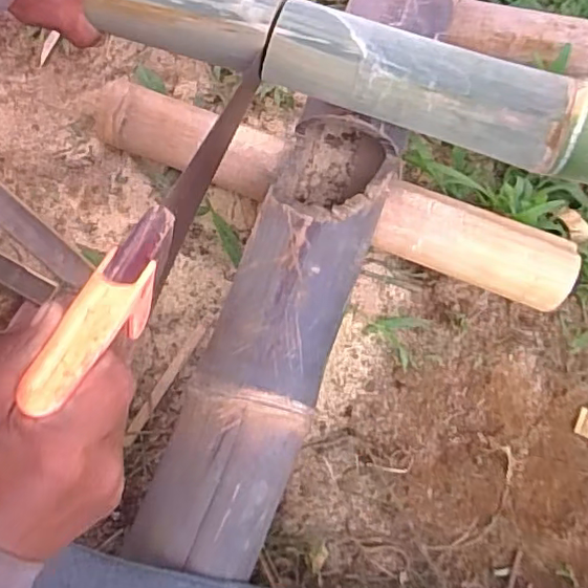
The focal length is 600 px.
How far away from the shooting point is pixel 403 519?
60.0 centimetres

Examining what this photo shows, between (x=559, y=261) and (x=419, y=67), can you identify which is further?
(x=559, y=261)

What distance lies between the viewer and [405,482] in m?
0.610

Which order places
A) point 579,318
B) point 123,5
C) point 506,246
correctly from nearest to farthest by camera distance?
1. point 123,5
2. point 506,246
3. point 579,318

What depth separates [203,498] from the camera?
0.451 meters

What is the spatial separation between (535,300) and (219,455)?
1.115 feet

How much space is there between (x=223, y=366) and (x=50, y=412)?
0.717 ft

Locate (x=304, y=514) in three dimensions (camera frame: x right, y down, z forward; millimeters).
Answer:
(3, 198, 592)

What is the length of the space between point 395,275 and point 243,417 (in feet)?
0.885

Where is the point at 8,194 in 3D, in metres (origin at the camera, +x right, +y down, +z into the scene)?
(-0.312, -0.108, 0.604)

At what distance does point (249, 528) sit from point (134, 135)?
381 mm

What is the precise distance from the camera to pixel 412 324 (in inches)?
25.26

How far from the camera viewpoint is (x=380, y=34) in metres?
0.457

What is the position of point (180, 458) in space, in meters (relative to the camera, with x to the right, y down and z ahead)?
(-0.090, 0.123, 0.466)

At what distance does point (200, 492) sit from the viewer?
0.452 meters

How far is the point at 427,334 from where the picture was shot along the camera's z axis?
0.651m

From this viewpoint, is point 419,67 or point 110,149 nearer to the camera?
point 419,67

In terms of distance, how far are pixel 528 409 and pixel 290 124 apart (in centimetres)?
38.1

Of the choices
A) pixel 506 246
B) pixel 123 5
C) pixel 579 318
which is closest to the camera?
pixel 123 5

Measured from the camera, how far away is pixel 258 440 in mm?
461

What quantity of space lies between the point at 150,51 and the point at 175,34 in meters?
0.258

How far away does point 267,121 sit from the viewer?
0.694 meters

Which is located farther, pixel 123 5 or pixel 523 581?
pixel 523 581
